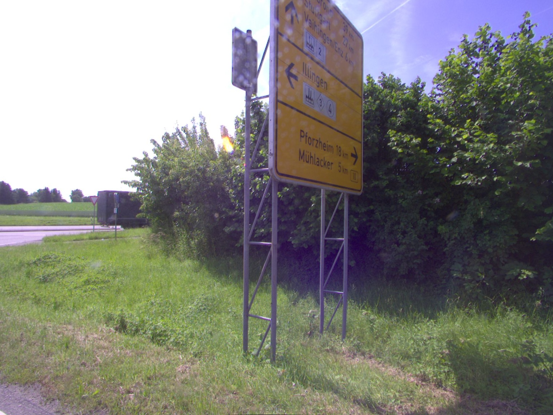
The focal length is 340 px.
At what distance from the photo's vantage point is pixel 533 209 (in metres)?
5.75

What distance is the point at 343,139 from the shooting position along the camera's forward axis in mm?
5118

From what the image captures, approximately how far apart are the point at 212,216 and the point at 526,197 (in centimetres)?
788

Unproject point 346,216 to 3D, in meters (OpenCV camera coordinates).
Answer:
(1.52, 0.20, 7.51)

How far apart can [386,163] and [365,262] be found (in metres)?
2.32

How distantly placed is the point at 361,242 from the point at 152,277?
554cm

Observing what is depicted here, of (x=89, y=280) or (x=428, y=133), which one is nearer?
(x=428, y=133)

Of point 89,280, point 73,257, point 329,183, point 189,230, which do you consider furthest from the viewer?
point 189,230

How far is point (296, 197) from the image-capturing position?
7.83 meters

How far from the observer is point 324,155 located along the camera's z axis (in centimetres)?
458

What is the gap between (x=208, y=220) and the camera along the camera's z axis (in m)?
10.7

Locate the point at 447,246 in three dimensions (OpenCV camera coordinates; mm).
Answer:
(3651, 813, 7375)

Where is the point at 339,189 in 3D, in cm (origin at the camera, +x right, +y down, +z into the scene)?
(92, -25, 500)

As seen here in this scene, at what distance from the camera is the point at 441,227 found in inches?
281

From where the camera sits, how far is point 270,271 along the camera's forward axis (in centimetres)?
861

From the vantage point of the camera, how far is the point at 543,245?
6.64 meters

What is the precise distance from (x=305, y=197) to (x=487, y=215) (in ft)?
11.8

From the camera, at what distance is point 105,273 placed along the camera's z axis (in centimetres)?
914

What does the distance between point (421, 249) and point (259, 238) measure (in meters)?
4.17

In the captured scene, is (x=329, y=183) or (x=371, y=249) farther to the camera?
(x=371, y=249)

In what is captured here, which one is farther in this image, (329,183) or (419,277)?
(419,277)

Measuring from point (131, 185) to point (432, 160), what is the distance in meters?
12.5

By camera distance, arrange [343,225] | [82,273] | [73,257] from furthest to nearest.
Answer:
[73,257] > [82,273] > [343,225]
